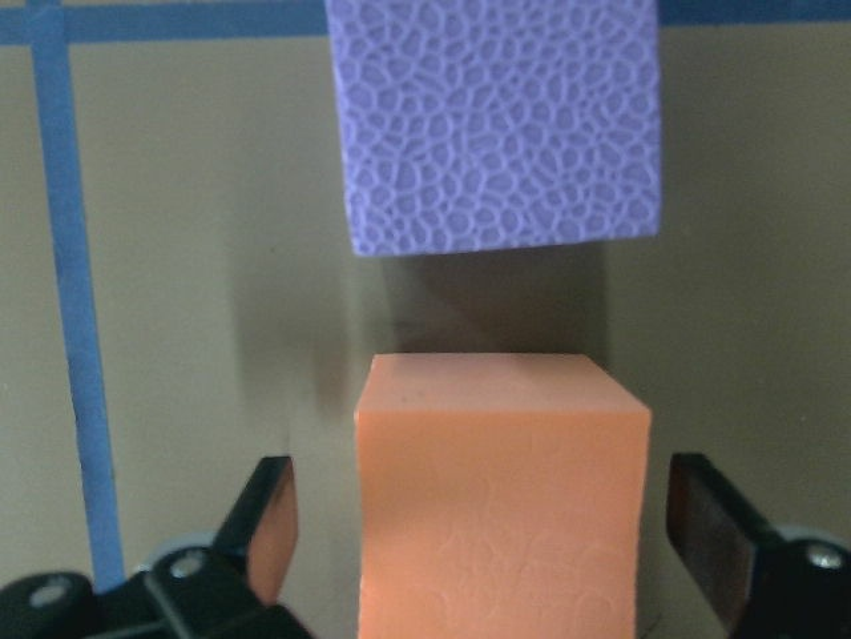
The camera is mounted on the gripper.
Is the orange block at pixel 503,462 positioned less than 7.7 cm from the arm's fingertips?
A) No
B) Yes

B

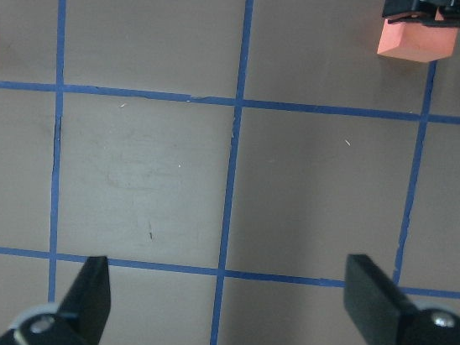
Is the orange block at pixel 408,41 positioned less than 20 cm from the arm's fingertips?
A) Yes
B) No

B

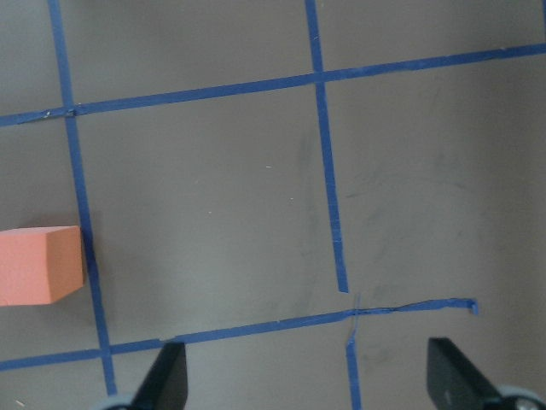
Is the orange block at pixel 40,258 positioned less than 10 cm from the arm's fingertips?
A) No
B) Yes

A

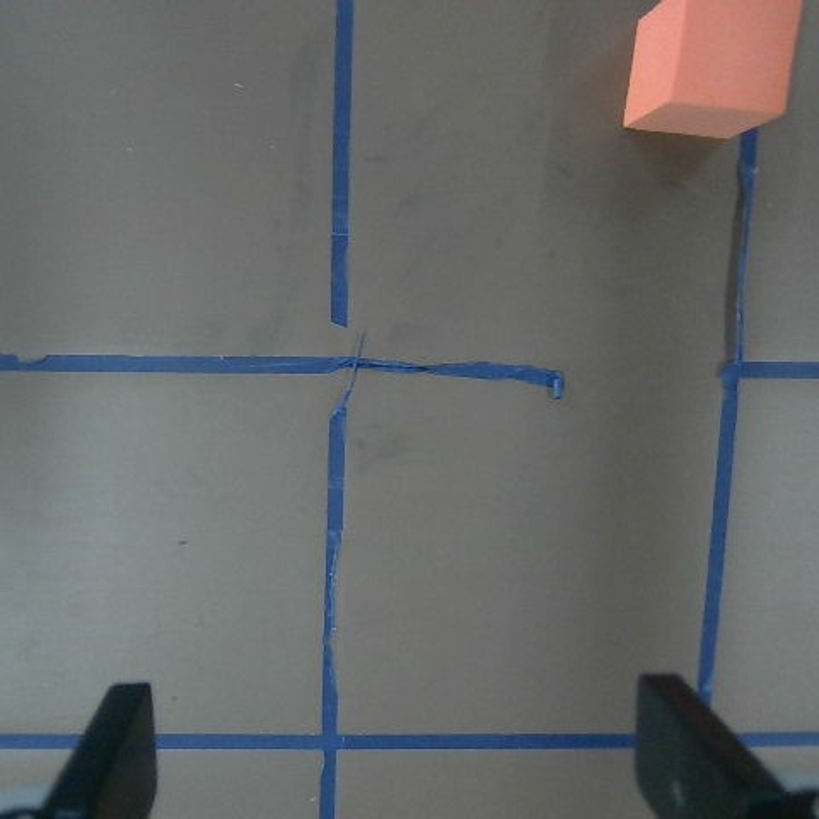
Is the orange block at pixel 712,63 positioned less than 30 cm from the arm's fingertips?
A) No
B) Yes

A

